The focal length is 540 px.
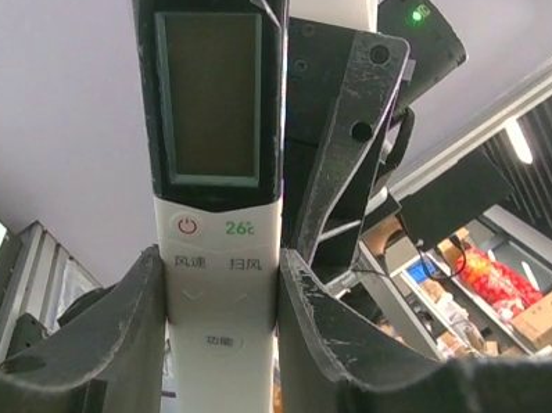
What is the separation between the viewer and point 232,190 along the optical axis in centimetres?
11.9

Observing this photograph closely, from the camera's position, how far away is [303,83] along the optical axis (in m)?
0.211

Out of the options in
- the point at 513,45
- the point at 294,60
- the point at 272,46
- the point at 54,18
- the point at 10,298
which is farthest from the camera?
the point at 513,45

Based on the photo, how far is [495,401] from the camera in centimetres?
3.6

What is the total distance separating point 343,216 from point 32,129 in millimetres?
617

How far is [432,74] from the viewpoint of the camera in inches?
11.55

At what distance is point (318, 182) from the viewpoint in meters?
0.198

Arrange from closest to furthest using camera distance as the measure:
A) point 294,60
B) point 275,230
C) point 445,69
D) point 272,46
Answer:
point 272,46 → point 275,230 → point 294,60 → point 445,69

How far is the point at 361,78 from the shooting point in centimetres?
20.8

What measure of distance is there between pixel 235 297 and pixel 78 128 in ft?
2.196

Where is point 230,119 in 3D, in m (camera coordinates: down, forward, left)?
(-0.018, 0.110, 0.009)

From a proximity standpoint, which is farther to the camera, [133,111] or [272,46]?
[133,111]

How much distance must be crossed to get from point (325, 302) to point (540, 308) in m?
4.777

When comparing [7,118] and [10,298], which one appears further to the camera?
[7,118]

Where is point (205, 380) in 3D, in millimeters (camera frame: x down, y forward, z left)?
(47, 149, 19)

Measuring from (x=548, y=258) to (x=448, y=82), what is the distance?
4.589 m

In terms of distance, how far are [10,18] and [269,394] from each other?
0.663 meters

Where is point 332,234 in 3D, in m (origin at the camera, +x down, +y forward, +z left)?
(0.011, 0.226, -0.022)

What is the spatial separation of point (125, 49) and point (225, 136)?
2.147 feet

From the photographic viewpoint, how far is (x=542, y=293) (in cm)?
456.9

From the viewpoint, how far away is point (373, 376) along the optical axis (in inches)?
2.66

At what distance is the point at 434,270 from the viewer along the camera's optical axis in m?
4.898
